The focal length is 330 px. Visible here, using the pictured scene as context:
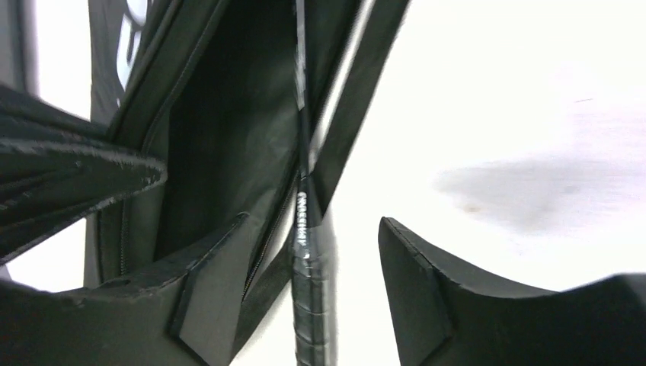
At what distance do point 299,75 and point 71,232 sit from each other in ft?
1.130

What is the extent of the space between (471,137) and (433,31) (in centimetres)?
5.5

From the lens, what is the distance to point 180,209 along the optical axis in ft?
0.833

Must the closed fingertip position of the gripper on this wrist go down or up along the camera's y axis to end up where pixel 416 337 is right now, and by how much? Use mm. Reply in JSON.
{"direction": "down", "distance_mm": 26}

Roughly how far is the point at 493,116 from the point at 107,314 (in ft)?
0.544

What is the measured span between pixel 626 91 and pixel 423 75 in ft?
0.269

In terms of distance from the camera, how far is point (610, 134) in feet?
0.457

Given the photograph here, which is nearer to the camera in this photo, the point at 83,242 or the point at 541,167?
the point at 541,167

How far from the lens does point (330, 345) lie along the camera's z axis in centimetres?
24.2

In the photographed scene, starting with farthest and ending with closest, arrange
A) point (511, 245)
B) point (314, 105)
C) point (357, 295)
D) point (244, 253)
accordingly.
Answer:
1. point (357, 295)
2. point (314, 105)
3. point (511, 245)
4. point (244, 253)

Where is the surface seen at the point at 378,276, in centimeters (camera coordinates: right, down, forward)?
(3.7, 5.9, 20.9)

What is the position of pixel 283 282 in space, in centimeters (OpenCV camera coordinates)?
(-2.8, 7.5, 24.7)

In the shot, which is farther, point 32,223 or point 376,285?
point 376,285

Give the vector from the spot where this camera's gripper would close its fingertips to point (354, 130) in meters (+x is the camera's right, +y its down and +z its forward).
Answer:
(0.023, -0.048, 0.041)

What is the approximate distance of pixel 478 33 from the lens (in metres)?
0.150

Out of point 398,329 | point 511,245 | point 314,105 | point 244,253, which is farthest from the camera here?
point 314,105

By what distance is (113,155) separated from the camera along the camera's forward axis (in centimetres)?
13.9

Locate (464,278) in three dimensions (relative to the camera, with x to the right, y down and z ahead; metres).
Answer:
(0.034, 0.023, 0.077)

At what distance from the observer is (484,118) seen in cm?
15.9

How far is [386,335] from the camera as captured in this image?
0.715 ft

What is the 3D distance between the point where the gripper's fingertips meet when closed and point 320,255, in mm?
80

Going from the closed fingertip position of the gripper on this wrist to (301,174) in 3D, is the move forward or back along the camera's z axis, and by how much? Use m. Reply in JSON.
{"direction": "forward", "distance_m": 0.063}

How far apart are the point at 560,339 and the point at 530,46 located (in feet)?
0.466

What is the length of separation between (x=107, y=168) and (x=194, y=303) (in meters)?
0.091

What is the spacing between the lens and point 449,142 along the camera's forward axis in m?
0.169

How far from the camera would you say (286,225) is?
9.12 inches

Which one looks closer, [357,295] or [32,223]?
[32,223]
